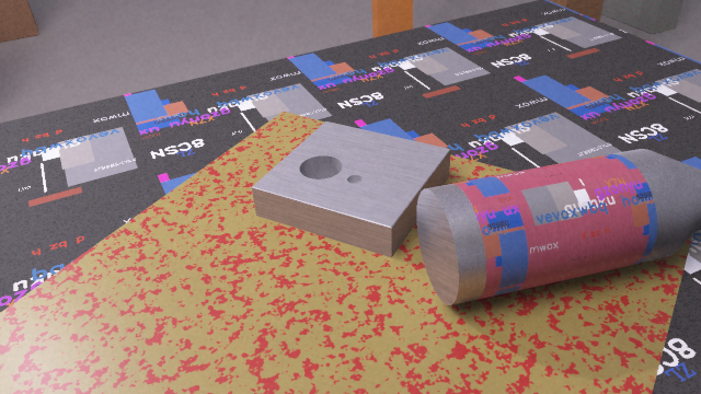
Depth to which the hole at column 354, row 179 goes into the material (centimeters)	0.4
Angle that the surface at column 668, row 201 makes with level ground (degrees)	50
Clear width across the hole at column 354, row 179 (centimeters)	1.0
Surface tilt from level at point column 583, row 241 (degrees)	70
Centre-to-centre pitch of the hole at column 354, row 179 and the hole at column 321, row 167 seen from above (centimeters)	2.8
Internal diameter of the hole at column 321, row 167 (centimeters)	3.0
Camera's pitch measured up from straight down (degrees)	54
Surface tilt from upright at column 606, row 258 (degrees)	8
